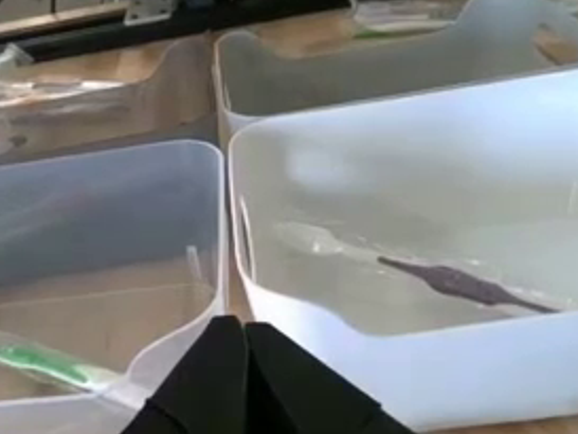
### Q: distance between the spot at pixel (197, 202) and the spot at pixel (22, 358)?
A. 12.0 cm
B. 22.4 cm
A.

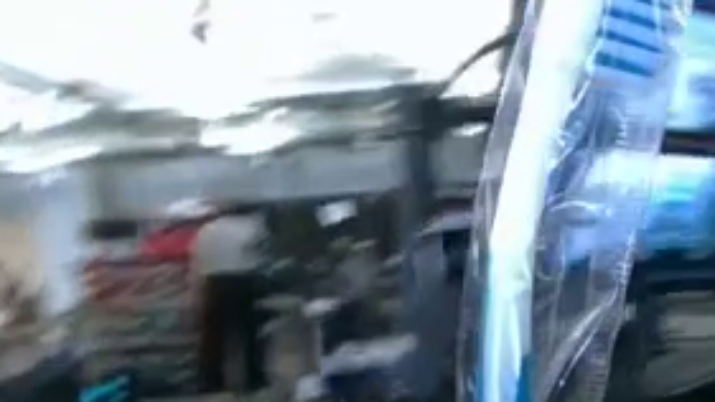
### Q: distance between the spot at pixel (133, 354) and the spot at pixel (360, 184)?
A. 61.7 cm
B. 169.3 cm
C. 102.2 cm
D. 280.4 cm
B.

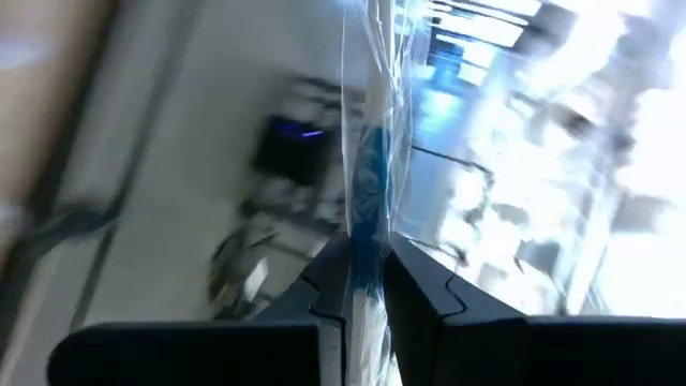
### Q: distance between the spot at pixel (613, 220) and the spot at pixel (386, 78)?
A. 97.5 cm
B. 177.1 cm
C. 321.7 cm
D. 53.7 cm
C.

